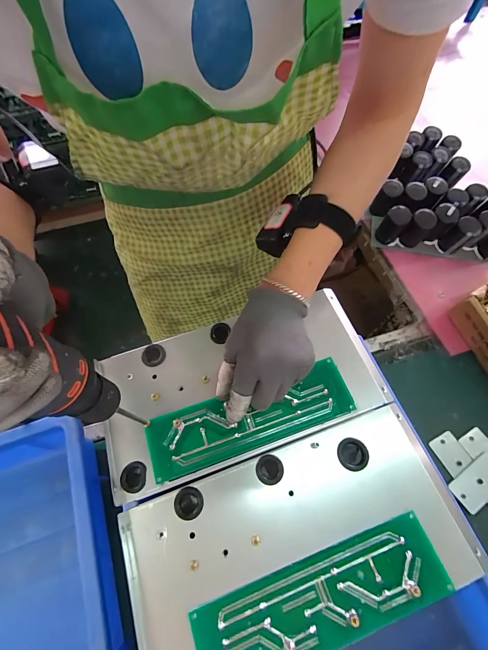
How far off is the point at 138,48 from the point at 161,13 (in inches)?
0.91

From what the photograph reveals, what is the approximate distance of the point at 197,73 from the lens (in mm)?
199

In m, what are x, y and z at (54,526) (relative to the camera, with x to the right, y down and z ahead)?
(-0.214, 0.228, 0.330)

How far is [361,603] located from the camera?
236 millimetres

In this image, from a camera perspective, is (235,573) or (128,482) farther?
(128,482)

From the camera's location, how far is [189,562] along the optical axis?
0.250m

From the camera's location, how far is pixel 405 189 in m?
0.484

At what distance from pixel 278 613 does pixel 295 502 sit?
0.260 ft

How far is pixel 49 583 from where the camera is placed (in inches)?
12.19

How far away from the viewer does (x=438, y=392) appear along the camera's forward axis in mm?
412

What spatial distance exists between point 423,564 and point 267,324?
0.237m

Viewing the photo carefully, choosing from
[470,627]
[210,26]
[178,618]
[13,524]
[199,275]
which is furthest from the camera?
[199,275]

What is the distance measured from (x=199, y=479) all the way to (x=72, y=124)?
30.3 cm

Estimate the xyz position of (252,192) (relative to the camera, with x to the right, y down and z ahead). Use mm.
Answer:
(10, -161, 369)

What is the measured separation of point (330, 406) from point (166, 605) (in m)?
0.218

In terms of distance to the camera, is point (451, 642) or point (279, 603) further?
point (451, 642)

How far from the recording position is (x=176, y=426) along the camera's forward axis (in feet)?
0.965

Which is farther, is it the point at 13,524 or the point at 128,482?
the point at 13,524

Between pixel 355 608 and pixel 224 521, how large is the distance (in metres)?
0.120

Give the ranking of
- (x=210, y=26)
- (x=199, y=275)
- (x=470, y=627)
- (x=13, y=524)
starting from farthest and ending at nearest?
(x=199, y=275) > (x=13, y=524) > (x=470, y=627) > (x=210, y=26)

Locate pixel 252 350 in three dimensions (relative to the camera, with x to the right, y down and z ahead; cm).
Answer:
(0.7, 2.3, 25.7)

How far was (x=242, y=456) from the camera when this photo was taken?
0.286m

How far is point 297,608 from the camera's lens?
0.236 m
